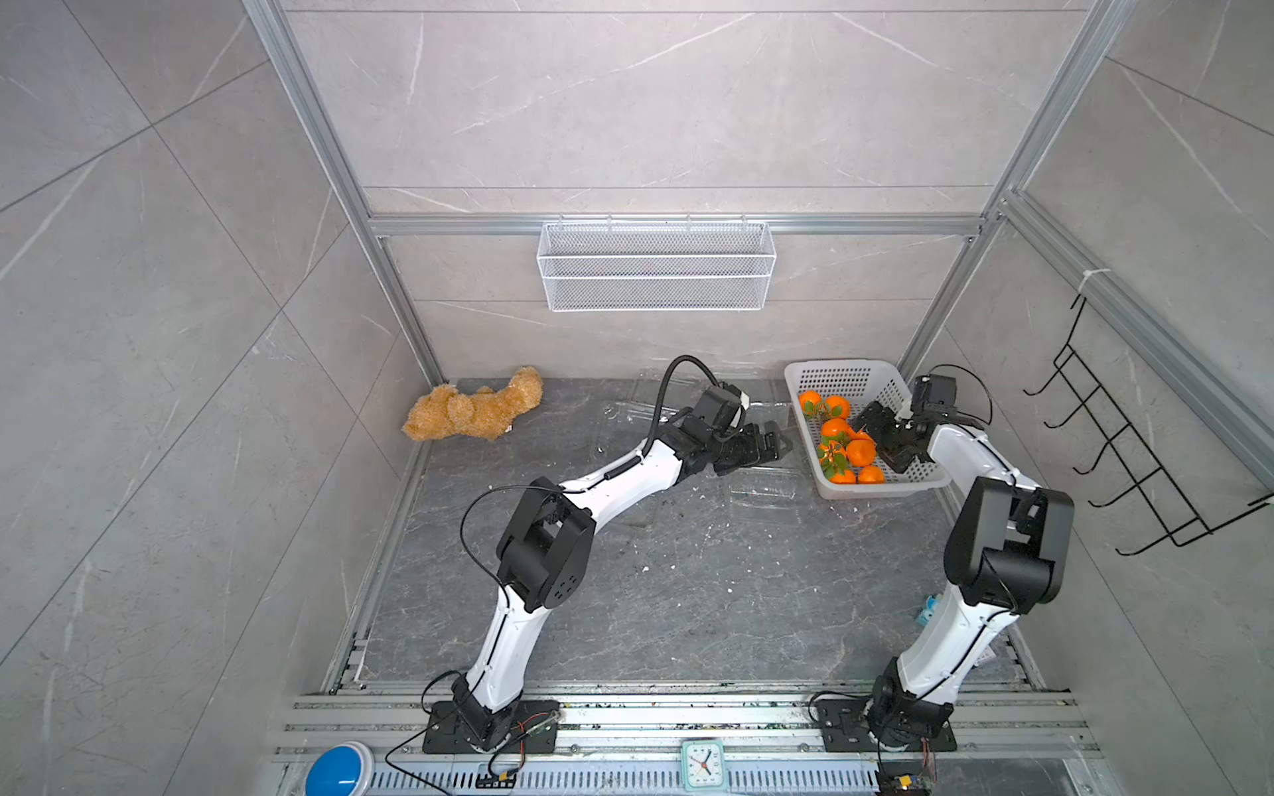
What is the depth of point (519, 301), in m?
1.084
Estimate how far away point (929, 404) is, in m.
0.777
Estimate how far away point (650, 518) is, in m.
0.981
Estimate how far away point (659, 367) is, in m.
1.235
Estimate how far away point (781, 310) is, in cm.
110.5
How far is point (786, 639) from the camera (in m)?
0.838
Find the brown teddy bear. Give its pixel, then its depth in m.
(447, 410), 0.988 m
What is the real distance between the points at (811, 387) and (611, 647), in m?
0.733
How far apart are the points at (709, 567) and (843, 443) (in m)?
0.400
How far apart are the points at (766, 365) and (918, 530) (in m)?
0.509
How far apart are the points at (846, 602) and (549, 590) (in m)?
0.601
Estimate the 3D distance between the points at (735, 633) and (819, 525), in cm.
28.7
